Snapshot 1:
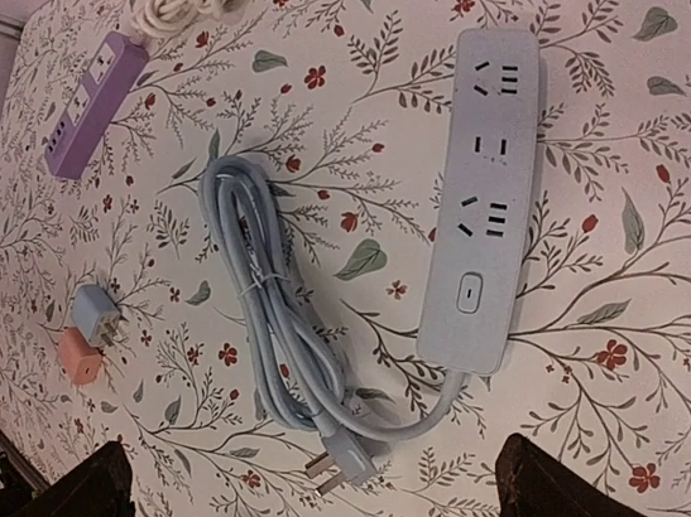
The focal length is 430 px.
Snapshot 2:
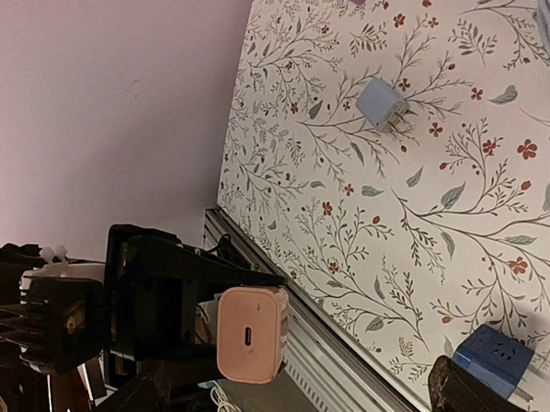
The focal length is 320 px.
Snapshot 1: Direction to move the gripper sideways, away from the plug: right.
